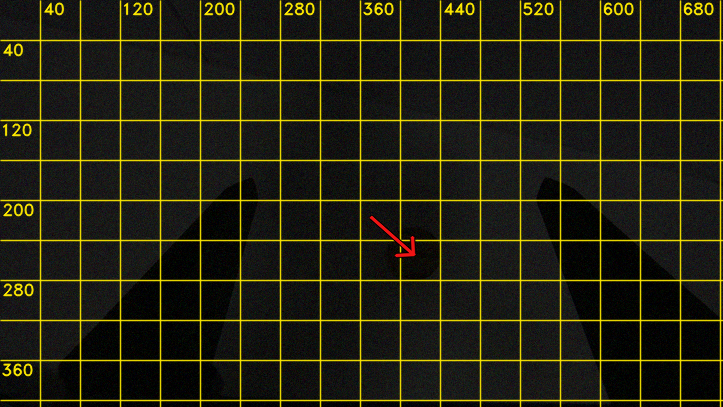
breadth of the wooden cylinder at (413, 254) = 3.5 centimeters
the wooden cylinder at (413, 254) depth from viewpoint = 23.7 centimeters
